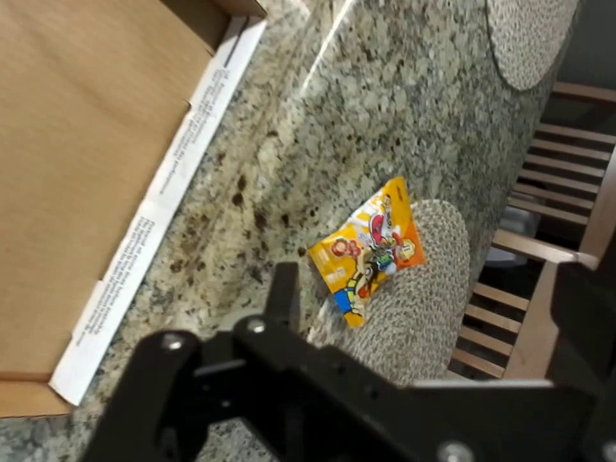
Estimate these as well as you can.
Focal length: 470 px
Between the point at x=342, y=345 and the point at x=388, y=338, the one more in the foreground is the point at x=342, y=345.
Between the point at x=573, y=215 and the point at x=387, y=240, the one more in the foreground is the point at x=387, y=240.
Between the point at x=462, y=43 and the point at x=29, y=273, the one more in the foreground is the point at x=29, y=273.
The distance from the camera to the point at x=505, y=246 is 88 cm.
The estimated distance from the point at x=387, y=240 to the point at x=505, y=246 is 57 cm.
